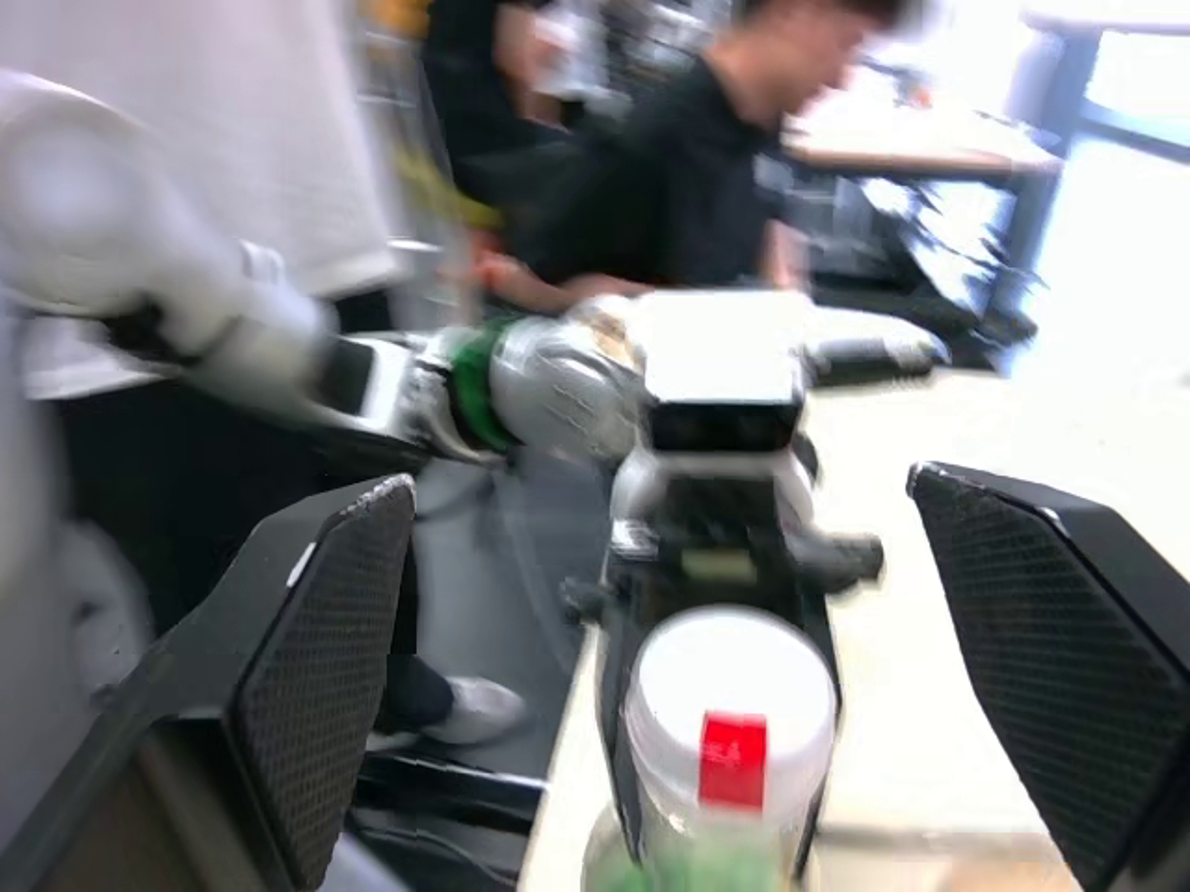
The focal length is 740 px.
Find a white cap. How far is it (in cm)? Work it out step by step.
Position in the image: (720, 669)
Edges: (627, 702), (834, 725)
Size in the image = sqrt((834 - 627)**2 + (725 - 702)**2) = 208 px
Real size ~ 3.7 cm
Distance = focal length * real size / size in the image = 740 * 3.7 / 208 = 13.2 cm
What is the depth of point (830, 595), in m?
0.192
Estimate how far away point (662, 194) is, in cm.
90.3
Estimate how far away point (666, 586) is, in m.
0.190
